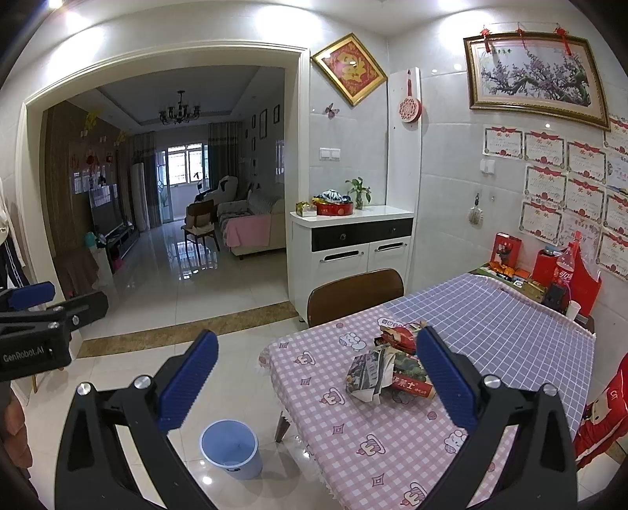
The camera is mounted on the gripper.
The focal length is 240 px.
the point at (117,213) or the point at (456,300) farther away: the point at (117,213)
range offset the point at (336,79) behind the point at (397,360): 88 centimetres
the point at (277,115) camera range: 318 centimetres
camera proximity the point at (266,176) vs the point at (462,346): the point at (462,346)
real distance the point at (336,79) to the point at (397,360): 180 centimetres
